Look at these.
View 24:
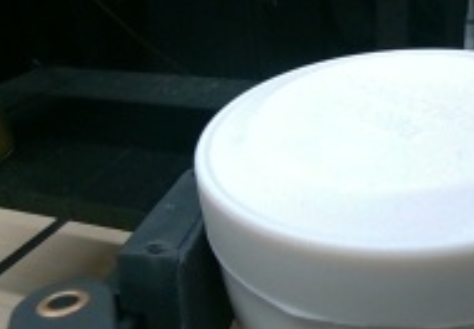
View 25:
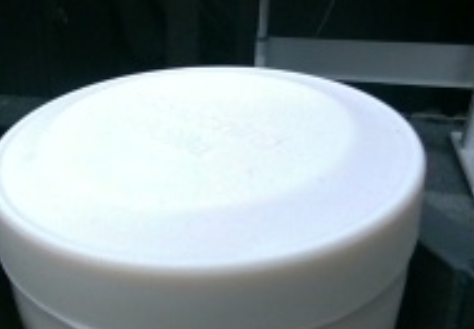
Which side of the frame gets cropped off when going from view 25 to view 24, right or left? Right
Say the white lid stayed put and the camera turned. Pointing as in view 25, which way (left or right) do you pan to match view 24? Left
